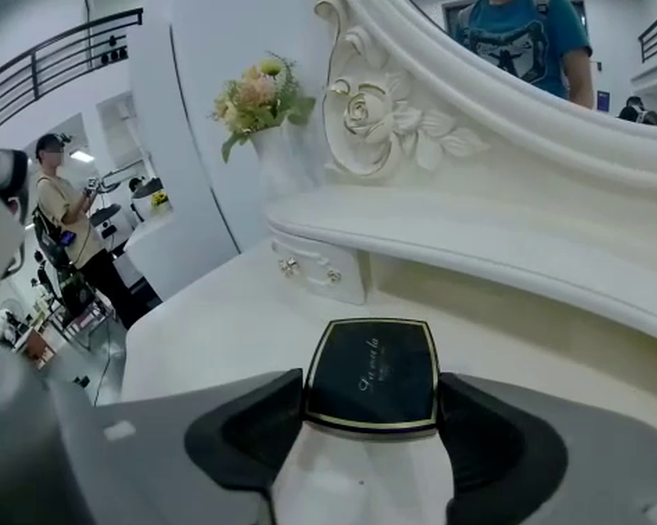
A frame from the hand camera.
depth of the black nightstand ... Can't see any black nightstand
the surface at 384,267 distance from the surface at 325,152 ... 23.9 centimeters
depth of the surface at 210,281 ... 35.5 centimeters
